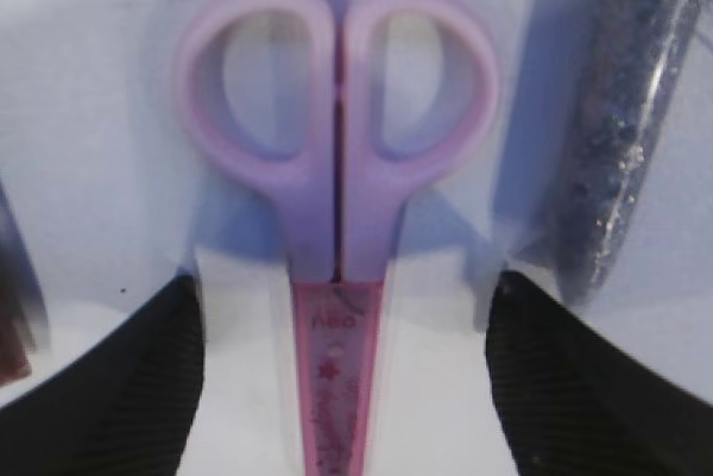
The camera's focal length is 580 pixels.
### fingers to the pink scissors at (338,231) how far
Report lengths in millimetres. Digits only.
20

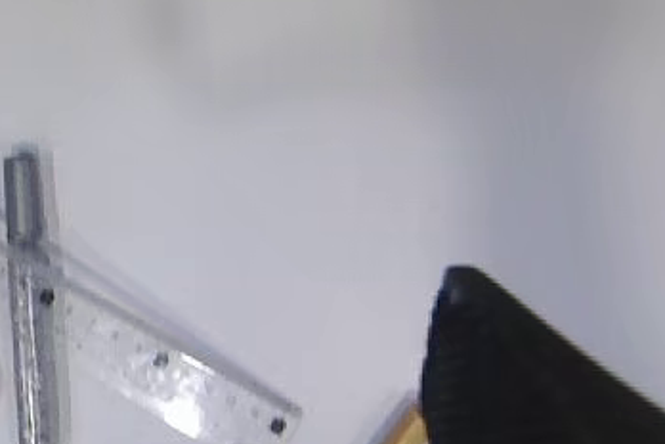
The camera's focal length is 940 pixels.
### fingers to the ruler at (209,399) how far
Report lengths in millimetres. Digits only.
253

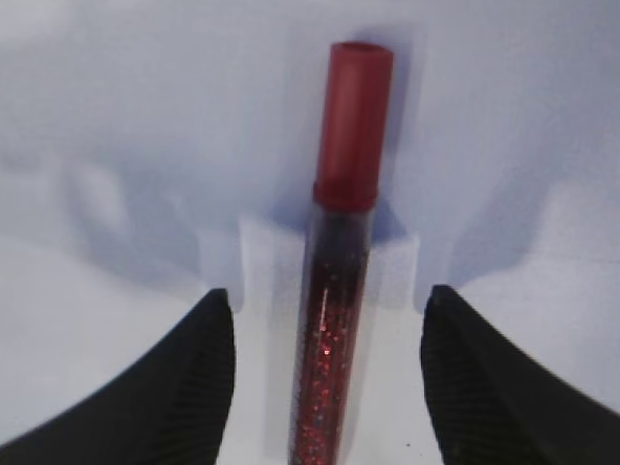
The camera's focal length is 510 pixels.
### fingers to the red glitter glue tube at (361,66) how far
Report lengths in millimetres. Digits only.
56

